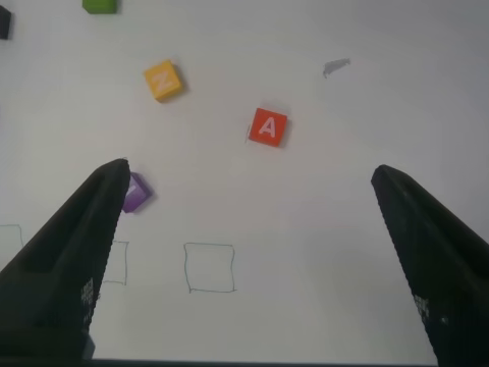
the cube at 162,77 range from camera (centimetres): 32.0
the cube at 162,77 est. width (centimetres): 2.9
